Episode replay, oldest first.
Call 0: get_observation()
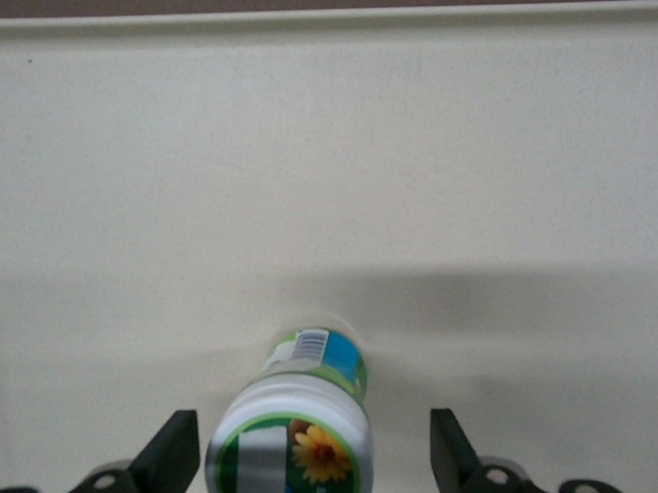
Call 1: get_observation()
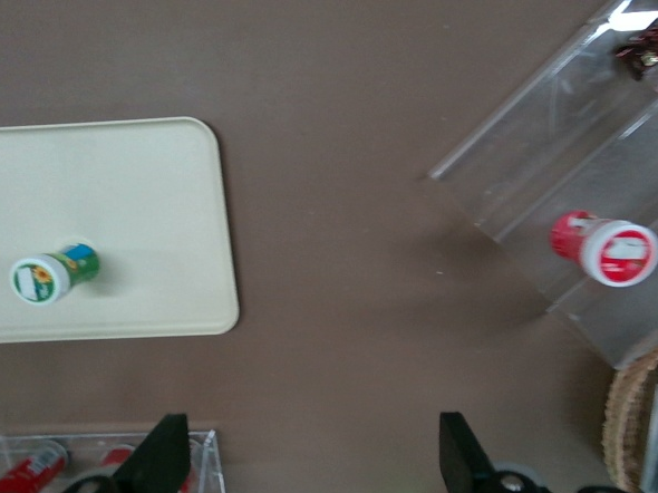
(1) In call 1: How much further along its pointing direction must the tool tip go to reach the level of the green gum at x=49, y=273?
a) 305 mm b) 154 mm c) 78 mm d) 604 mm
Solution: a
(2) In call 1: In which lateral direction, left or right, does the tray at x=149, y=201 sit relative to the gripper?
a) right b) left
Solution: b
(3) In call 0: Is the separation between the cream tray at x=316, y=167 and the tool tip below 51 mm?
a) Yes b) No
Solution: b
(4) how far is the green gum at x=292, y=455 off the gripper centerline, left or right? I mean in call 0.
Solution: 6 mm left.
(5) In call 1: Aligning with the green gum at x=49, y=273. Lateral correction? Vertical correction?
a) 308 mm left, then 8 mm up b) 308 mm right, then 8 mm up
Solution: a
